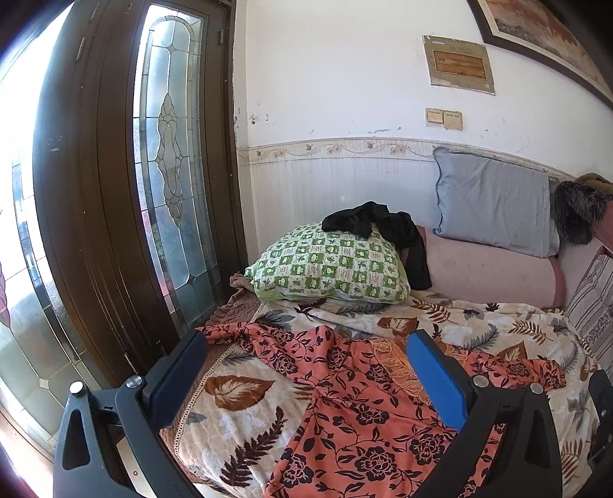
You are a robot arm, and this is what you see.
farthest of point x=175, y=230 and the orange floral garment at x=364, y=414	Point x=175, y=230
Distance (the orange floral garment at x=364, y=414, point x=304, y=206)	102 cm
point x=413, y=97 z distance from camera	76 cm
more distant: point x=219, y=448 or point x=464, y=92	Point x=464, y=92
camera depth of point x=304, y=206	121 cm
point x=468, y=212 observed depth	75 cm
